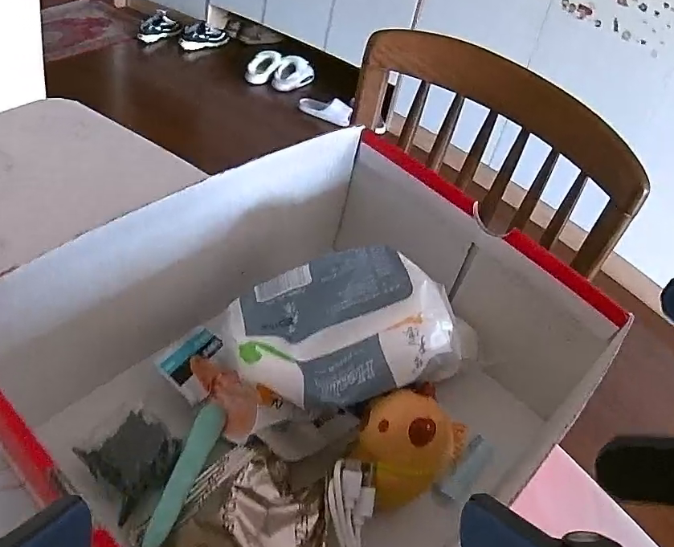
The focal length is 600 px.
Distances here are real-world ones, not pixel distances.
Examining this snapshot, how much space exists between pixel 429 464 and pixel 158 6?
9.662 feet

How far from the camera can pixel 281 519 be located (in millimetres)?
254

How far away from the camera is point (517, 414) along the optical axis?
37.6cm

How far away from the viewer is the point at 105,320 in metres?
0.301

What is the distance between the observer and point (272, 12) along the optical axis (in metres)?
2.286

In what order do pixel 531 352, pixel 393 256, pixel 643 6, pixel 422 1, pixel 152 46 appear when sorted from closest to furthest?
pixel 393 256 < pixel 531 352 < pixel 643 6 < pixel 422 1 < pixel 152 46

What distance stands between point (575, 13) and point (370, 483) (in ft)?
5.612

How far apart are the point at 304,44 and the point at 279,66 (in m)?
0.231

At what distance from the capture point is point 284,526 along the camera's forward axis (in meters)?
0.252

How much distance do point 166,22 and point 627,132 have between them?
1.973 meters

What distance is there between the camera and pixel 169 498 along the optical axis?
269 millimetres

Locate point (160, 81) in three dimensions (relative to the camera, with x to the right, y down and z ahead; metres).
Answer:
(-0.678, -0.779, 2.237)

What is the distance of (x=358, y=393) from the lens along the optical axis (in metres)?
0.275

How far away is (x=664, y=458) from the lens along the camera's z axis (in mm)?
125

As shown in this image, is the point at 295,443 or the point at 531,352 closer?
the point at 295,443

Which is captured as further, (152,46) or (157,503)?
(152,46)

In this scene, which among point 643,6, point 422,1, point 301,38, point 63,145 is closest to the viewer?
point 63,145

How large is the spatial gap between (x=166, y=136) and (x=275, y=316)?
177.5 cm

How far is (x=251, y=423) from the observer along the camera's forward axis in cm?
31.4

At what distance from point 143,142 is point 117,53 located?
7.155ft

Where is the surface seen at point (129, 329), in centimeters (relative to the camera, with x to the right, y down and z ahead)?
(-11.5, 3.0, 32.2)

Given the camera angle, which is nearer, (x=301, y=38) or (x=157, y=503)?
(x=157, y=503)

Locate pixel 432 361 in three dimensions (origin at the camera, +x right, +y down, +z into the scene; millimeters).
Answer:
(45, 41, 277)
